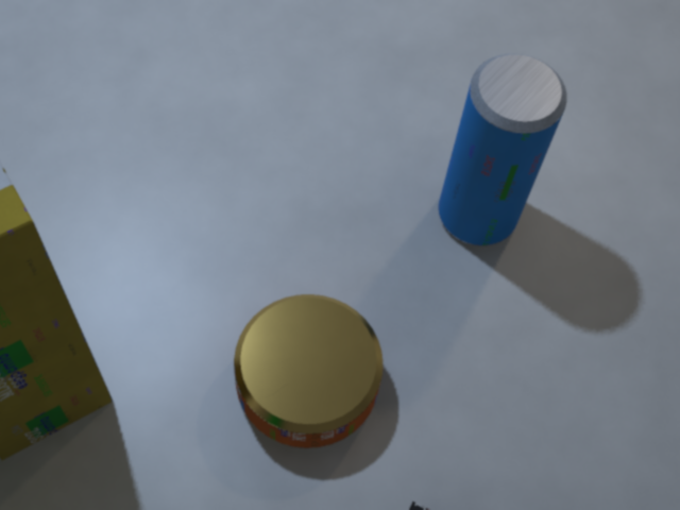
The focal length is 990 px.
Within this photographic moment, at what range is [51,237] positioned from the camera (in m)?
0.628

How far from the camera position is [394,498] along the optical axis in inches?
22.05

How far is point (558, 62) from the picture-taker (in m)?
0.715

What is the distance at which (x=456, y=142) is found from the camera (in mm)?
579

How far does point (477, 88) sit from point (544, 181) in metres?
0.153

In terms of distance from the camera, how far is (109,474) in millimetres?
559

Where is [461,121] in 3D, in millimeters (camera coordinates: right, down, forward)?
(69, -76, 561)

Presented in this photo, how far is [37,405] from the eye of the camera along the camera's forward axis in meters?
0.527

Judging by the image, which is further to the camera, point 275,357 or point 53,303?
point 275,357

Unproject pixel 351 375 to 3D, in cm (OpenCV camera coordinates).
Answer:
(0.6, 6.8, 55.6)

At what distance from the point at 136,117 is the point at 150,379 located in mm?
191

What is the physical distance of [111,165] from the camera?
65.5 centimetres

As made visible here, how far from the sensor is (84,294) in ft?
2.001

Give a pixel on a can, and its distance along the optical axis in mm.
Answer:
(307, 370), 557 mm

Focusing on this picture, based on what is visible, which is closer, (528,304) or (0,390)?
(0,390)

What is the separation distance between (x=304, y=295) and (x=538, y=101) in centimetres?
17.3

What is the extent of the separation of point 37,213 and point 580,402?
14.16 inches
